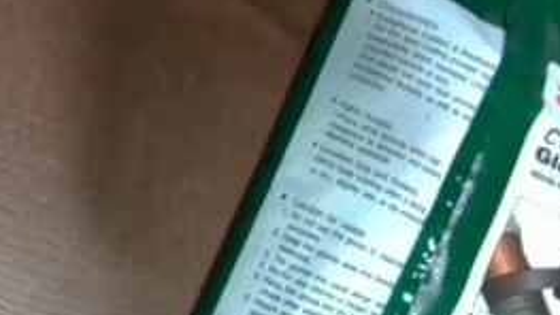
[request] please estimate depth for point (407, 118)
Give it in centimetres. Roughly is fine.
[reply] 22 centimetres
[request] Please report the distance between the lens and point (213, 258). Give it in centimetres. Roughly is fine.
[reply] 22 centimetres
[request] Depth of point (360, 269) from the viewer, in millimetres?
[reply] 219 millimetres
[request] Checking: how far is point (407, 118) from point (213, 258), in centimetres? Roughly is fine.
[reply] 8 centimetres
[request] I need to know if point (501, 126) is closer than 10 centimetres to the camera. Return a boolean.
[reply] false
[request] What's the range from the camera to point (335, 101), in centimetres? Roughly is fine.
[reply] 22 centimetres
